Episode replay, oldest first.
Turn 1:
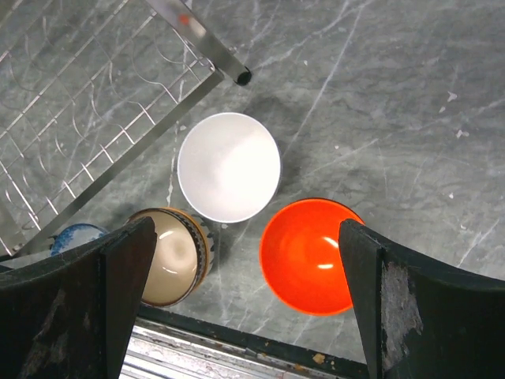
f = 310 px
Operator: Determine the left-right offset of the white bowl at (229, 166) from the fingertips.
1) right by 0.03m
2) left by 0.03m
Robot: 2) left by 0.03m
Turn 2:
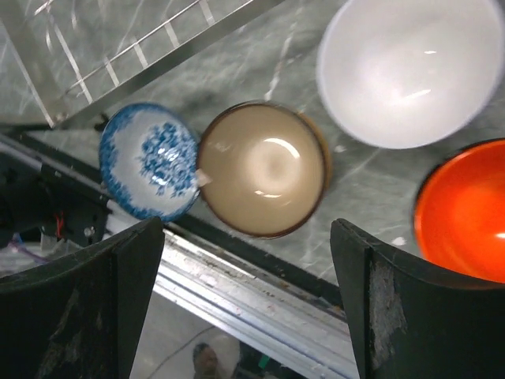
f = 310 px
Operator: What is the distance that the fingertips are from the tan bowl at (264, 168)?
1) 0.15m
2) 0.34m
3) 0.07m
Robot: 1) 0.15m
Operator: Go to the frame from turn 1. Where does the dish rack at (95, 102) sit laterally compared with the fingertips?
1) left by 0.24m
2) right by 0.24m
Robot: 1) left by 0.24m
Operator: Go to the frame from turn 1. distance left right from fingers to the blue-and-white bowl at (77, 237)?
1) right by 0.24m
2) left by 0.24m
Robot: 2) left by 0.24m
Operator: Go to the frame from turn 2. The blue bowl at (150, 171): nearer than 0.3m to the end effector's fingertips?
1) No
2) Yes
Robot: 2) Yes
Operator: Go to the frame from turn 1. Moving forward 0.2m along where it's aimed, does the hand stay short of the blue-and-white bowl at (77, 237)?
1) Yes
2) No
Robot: 2) No
